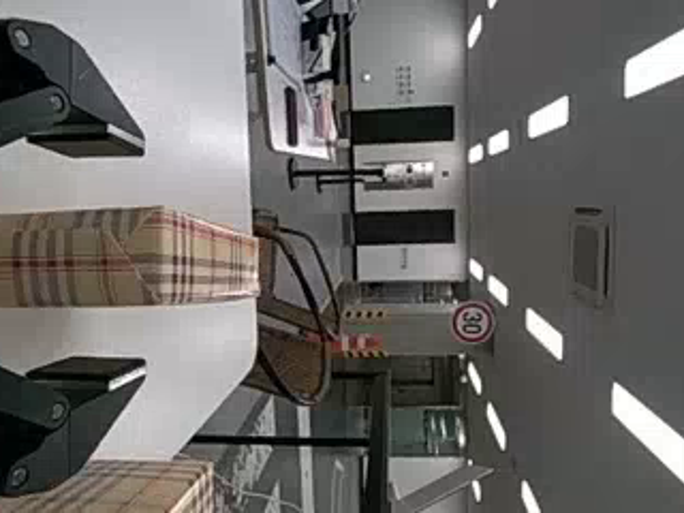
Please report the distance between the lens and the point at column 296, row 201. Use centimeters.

Somewhere near 532.2 cm.

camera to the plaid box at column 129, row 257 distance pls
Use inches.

It's roughly 5.3 in from the lens.

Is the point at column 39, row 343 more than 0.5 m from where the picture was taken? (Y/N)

N

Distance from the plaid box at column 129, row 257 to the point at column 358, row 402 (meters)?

9.823 m or so.

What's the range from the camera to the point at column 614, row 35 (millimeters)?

3550 mm from the camera.

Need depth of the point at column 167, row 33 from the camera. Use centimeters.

Close to 40.2 cm.

